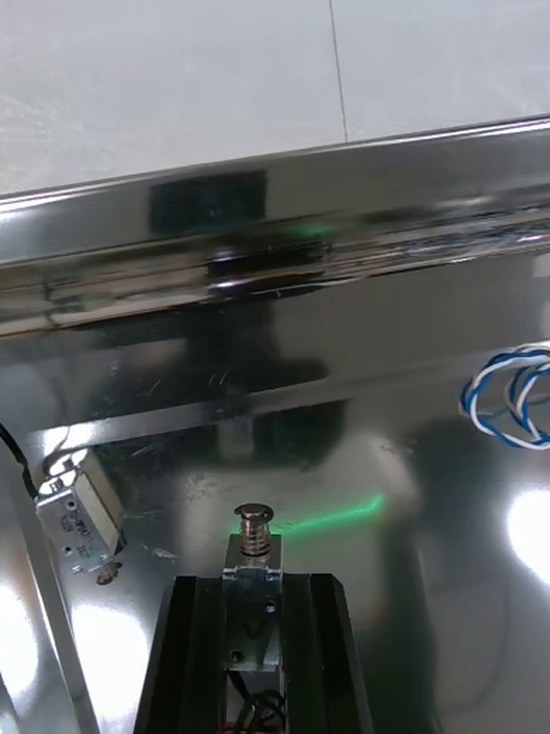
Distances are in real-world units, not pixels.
Operator: So how far is point column 372, row 398 from point column 540, row 310? Answer in a sentence.
Robot: The straight-line distance between point column 372, row 398 and point column 540, row 310 is 4.8 centimetres.
Operator: What's the distance from my viewpoint to point column 159, row 31? Answer in a sentence.
Robot: Point column 159, row 31 sits 11.3 centimetres from the camera.
Operator: what is distance of point column 372, row 398 to the camera
Answer in a sentence.
Robot: The scene depth at point column 372, row 398 is 14.1 centimetres.
Operator: What is the distance between point column 159, row 31 and point column 481, row 259, measured point to point? Answer in a sentence.
Robot: The actual distance between point column 159, row 31 and point column 481, row 259 is close to 9.0 centimetres.
Operator: What's the distance between point column 407, row 464 and point column 449, row 26? Answer in a sentence.
Robot: From point column 407, row 464 to point column 449, row 26 it is 10.6 centimetres.
Operator: What's the range from the camera to point column 481, row 259? Answer in a sentence.
Robot: Seen from the camera, point column 481, row 259 lies at a depth of 13.4 centimetres.
Operator: Find the depth of point column 449, row 26. Answer in a sentence.
Robot: The range from the camera to point column 449, row 26 is 11.9 centimetres.
Operator: I need to know if point column 421, row 253 is closer than 20 centimetres to the camera. (yes/no)
Robot: Yes
